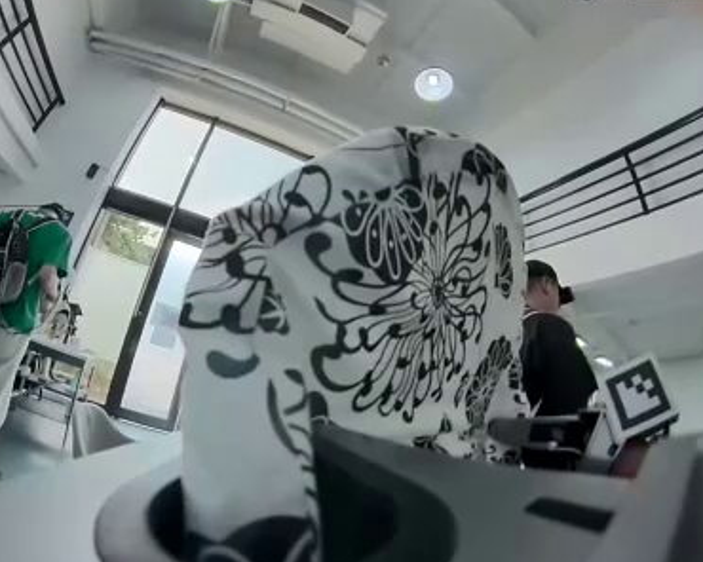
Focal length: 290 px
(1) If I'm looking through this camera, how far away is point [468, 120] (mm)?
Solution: 4633 millimetres from the camera.
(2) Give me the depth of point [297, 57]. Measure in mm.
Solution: Its depth is about 3974 millimetres.
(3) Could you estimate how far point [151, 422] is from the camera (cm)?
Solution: Depth: 248.8 centimetres.
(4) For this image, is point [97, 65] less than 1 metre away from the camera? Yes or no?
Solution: No.
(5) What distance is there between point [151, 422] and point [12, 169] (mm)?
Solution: They're about 3361 millimetres apart.
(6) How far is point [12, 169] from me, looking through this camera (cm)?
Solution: Approximately 162.0 centimetres.
